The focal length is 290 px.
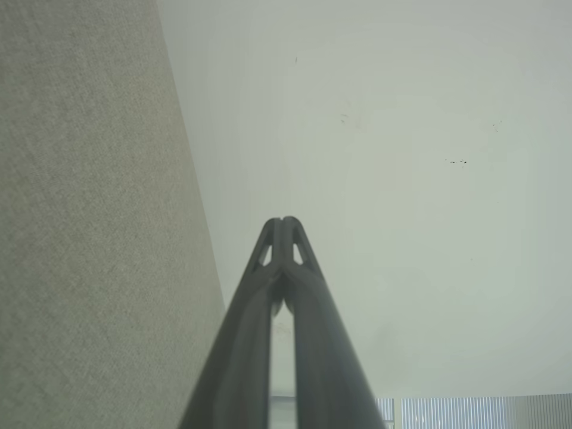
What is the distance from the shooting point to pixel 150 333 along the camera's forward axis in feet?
0.901

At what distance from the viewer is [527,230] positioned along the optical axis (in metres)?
0.707

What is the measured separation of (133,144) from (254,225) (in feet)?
1.566

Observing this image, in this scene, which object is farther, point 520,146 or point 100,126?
point 520,146

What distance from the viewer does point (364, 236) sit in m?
0.730

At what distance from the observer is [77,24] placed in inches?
7.15

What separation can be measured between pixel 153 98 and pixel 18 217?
17.6cm

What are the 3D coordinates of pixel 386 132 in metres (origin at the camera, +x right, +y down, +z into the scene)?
(0.200, -0.164, 0.574)

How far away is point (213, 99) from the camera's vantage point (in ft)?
1.780

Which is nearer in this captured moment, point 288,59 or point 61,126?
point 61,126

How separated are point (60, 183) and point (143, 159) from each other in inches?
3.69

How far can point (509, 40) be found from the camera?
0.468 meters

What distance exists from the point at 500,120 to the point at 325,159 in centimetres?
35.2

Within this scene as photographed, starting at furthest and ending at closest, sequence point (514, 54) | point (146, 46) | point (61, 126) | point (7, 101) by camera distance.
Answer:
1. point (514, 54)
2. point (146, 46)
3. point (61, 126)
4. point (7, 101)

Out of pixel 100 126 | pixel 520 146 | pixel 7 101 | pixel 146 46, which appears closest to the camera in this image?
pixel 7 101

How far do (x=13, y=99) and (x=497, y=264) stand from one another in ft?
3.204

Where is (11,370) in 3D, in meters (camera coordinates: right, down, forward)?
(-0.139, 0.079, 0.146)

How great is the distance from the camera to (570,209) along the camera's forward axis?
0.663 metres

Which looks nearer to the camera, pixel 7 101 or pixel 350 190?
pixel 7 101

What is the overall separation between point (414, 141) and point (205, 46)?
434 millimetres

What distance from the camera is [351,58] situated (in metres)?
0.497

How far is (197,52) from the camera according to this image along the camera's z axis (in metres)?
0.498

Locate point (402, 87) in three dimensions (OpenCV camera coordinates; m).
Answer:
(0.214, -0.235, 0.523)
